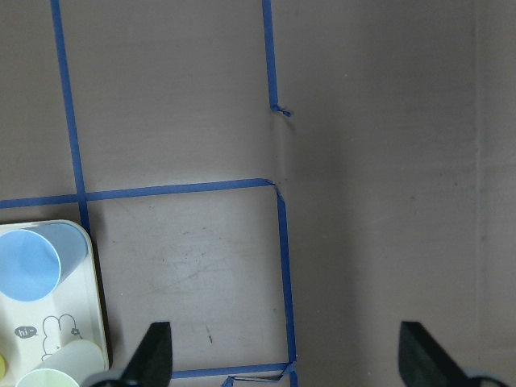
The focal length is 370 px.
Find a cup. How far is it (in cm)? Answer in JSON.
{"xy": [40, 255], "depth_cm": 44.9}
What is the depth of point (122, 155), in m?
0.446
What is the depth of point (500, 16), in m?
0.428
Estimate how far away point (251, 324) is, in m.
0.473
